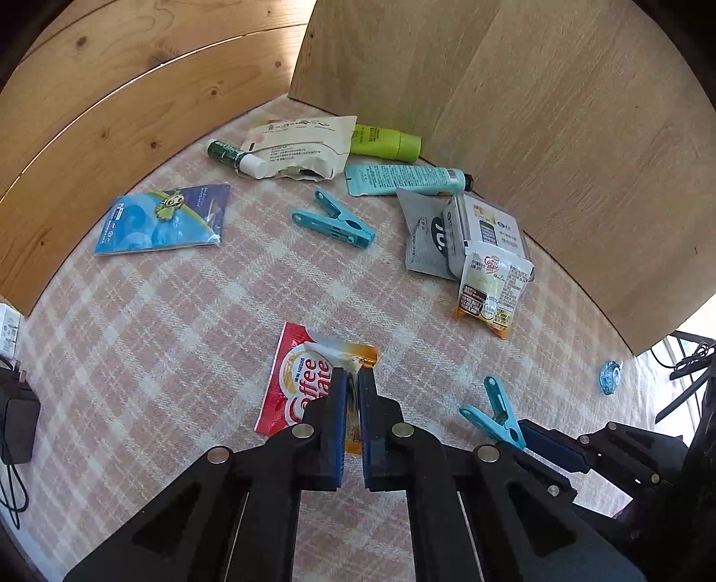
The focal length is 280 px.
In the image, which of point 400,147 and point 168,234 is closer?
point 168,234

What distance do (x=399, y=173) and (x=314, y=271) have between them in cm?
11.3

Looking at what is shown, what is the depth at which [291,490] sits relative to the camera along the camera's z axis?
5.5cm

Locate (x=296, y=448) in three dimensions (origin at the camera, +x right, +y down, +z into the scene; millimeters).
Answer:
(-17, 42, 70)

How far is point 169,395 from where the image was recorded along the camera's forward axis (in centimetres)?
12.2

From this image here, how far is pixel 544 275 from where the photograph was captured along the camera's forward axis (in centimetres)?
21.2

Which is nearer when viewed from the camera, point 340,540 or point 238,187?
point 340,540

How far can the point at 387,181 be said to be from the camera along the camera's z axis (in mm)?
202

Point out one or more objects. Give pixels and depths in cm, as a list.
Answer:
- blue packet (166, 220): 15.4 cm
- teal tube (403, 179): 20.3 cm
- red Coffee-mate sachet (304, 385): 13.7 cm
- pink checked cloth (179, 336): 13.6 cm
- grey sachet (423, 237): 18.1 cm
- green tube (385, 141): 20.6 cm

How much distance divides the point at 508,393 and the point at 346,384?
0.402 feet

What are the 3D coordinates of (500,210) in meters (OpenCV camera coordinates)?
(0.122, -0.077, 0.195)

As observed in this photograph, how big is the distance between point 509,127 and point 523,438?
0.234 meters

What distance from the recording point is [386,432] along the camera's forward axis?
80 millimetres

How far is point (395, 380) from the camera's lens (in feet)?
0.493

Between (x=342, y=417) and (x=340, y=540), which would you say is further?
(x=340, y=540)

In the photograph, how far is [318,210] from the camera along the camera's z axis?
186mm

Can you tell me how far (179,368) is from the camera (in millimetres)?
129

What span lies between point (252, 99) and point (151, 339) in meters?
0.252
